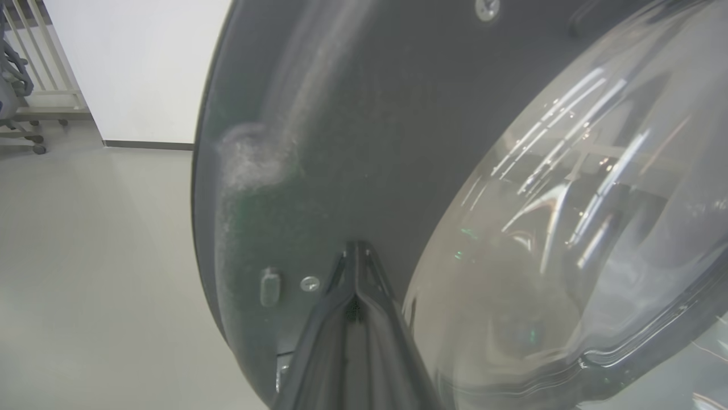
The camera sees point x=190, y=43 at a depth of 87.5 centimeters.
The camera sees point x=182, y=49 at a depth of 88.6 centimeters.
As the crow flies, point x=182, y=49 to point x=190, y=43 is 3.9 centimeters.
